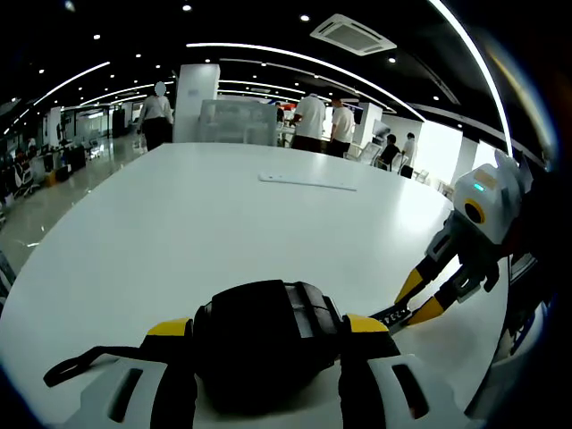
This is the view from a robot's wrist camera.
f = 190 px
- What's the distance from my viewpoint to the blade at (391, 315)? [inches]
- 6.4 inches
- Could you tell me how far apart the black tape measure case at (269, 343) and the white power strip at (308, 182) really are? [inches]
- 18.2 inches
- Which sits further from the lens, the black tape measure case at (269, 343) or the white power strip at (308, 182)?
- the white power strip
- Give me the direct distance from the blade at (391, 315) to the spot at pixel (196, 238). [inches]
- 9.9 inches
- Which object has the greater depth, the spot at pixel (196, 238) or the spot at pixel (138, 307)?
- the spot at pixel (196, 238)
- Please determine whether the spot at pixel (388, 223) is closer to the camera than the spot at pixel (174, 317). Write 1 for yes and 0 for no.
- 0
